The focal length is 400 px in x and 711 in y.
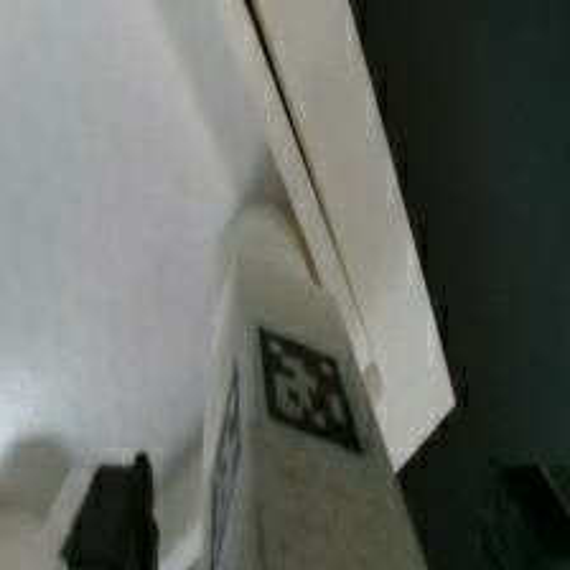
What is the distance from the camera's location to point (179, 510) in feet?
0.48

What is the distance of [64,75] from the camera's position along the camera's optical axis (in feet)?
0.40

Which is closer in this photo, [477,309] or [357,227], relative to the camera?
[357,227]

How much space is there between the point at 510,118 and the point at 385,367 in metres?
0.07

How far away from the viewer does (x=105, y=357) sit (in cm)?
14.2

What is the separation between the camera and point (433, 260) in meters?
0.16

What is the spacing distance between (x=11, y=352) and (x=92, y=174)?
0.150ft

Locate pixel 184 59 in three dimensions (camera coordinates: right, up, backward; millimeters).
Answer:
(-33, 39, -125)

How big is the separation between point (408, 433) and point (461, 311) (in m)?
0.05

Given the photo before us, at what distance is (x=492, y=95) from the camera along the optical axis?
15.0 centimetres

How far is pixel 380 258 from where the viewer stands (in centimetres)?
12.4

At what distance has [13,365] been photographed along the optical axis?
0.14m

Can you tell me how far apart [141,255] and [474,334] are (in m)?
0.13

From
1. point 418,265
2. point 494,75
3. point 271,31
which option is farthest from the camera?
point 494,75

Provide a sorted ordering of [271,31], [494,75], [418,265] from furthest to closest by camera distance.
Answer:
[494,75], [418,265], [271,31]

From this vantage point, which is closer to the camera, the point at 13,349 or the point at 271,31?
the point at 271,31

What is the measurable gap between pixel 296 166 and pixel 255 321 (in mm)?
42

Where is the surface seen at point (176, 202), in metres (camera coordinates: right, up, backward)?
(-0.037, 0.015, -0.134)

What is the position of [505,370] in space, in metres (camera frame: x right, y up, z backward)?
(0.096, -0.022, -0.179)

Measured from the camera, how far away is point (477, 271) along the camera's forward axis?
0.16 meters

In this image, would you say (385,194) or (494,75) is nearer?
(385,194)

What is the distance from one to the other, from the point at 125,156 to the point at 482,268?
137mm

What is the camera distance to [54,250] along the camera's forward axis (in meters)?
0.13
